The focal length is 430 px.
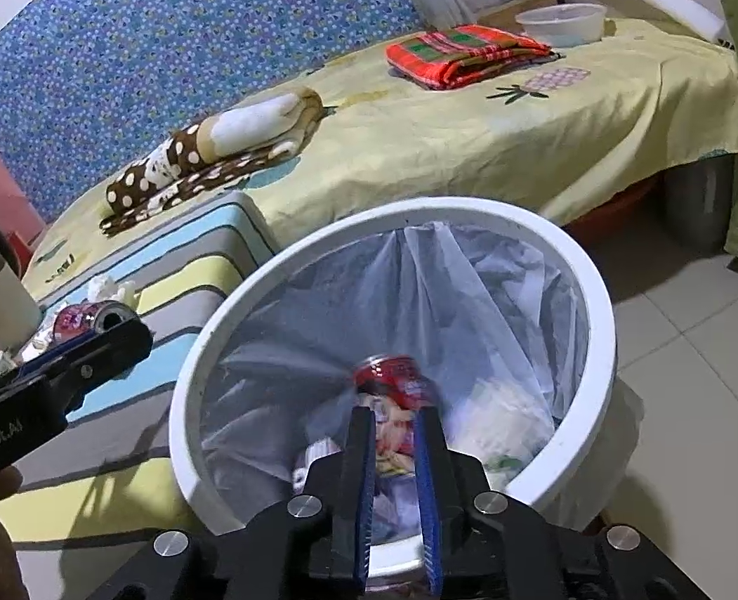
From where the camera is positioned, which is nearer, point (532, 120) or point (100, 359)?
point (100, 359)

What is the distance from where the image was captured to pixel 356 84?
0.984 metres

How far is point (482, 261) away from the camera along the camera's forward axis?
27.9 cm

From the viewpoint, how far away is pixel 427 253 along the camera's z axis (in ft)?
0.977

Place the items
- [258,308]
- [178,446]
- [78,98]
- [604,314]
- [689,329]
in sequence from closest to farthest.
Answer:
[604,314] → [178,446] → [258,308] → [689,329] → [78,98]

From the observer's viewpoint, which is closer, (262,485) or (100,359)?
(100,359)

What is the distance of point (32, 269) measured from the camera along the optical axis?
3.435 feet

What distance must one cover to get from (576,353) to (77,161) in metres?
1.713

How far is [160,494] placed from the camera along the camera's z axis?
0.633 feet

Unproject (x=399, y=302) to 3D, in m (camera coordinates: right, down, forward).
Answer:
(0.022, 0.002, 0.318)

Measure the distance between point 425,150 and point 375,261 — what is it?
315mm

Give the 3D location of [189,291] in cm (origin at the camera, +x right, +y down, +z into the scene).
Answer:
(-14.7, -0.8, 33.4)

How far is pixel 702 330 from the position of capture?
0.643 metres

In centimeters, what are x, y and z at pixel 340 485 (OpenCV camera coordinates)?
(-0.6, 4.0, 8.7)

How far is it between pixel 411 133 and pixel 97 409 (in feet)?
1.779

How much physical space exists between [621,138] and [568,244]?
19.09 inches

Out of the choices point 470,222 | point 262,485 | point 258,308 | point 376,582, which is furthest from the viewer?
point 258,308

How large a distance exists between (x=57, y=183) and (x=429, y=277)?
1.664m

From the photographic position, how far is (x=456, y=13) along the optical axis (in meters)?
0.992

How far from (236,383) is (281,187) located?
424 millimetres

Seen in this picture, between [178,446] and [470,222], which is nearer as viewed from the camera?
[178,446]

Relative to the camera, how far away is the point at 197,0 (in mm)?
1086

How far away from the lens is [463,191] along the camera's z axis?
1.862 feet
